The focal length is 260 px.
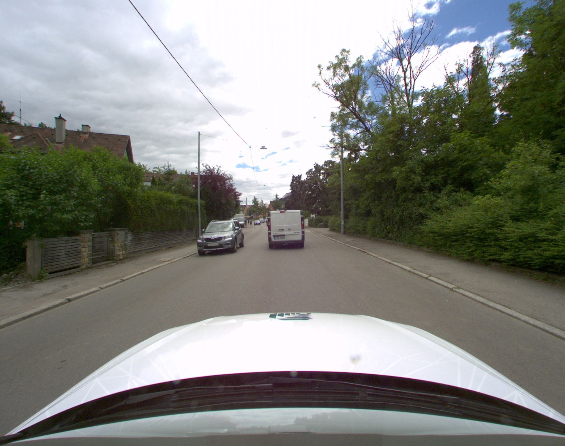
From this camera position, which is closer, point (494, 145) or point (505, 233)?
point (505, 233)

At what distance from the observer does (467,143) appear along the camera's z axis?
10072 mm

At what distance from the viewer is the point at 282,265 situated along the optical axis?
27.4ft

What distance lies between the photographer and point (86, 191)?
8586mm

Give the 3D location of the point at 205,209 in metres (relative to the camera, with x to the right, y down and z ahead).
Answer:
(-7.05, -1.22, 23.84)

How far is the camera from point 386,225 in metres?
14.3

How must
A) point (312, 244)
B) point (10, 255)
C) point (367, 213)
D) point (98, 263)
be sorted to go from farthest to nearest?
point (367, 213) > point (312, 244) > point (98, 263) > point (10, 255)

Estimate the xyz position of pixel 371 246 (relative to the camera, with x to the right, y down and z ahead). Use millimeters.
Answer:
(4469, 1153, 12824)

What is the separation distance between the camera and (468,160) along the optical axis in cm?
981

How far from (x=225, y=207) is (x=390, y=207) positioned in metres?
18.3

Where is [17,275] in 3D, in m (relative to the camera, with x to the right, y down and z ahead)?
(-6.60, 1.30, 6.60)

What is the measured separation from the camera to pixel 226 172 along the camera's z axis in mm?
24693

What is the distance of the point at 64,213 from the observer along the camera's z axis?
7263 mm

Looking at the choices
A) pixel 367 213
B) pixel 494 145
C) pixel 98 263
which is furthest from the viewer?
pixel 367 213

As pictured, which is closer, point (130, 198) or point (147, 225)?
point (130, 198)

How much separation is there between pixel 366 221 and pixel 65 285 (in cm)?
1613

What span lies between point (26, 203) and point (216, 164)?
704 inches

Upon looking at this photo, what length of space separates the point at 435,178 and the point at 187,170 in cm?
3444

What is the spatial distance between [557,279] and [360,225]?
13180 millimetres

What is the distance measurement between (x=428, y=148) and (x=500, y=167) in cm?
286

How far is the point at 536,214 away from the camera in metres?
5.80

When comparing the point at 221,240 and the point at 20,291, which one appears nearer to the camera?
the point at 20,291

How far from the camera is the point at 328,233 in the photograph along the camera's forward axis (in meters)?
25.0
